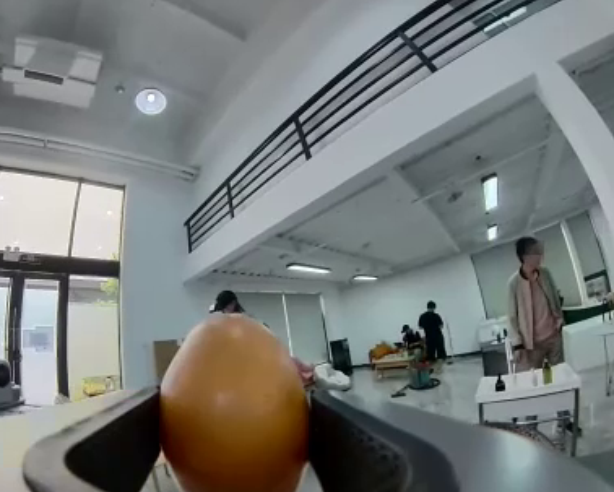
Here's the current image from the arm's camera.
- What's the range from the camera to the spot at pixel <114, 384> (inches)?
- Around 103.1 inches.
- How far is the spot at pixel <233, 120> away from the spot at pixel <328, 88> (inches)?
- It's about 74.6 inches.
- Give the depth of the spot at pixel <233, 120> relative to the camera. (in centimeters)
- The spot at pixel <233, 120> sits about 374.3 centimeters away.
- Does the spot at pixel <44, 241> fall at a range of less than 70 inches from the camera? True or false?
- False
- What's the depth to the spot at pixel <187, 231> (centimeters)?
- It's 426.9 centimeters away.
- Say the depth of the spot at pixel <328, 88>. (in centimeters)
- 256.9 centimeters or so.
